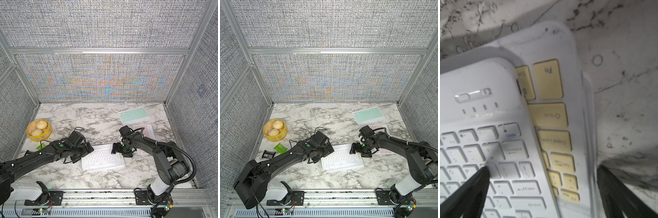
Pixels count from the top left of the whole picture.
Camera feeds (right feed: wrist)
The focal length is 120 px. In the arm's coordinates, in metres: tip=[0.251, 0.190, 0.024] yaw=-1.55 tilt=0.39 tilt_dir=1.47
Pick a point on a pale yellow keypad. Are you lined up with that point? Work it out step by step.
Pale yellow keypad: pixel (549, 79)
Spot straight below the gripper: (545, 176)
Offset right in the picture ≈ 0.001 m
Offset up in the picture ≈ 0.071 m
Picture right, in the arm's axes = (cos(yaw), sin(yaw)) = (cos(-1.55), sin(-1.55)) = (0.021, -1.000)
Picture up, in the arm's axes = (-sin(yaw), cos(yaw)) = (1.000, 0.021)
Move = offset right × picture right + offset up × picture up = 0.001 × (0.021, -1.000) + 0.071 × (1.000, 0.021) = (0.071, 0.000) m
Goal = tip + move = (0.251, 0.190) + (0.071, 0.000) = (0.322, 0.190) m
Distance to move = √(0.071² + 0.000²) = 0.071 m
Lined up (within 0.02 m)? 0.071 ≥ 0.02, so no
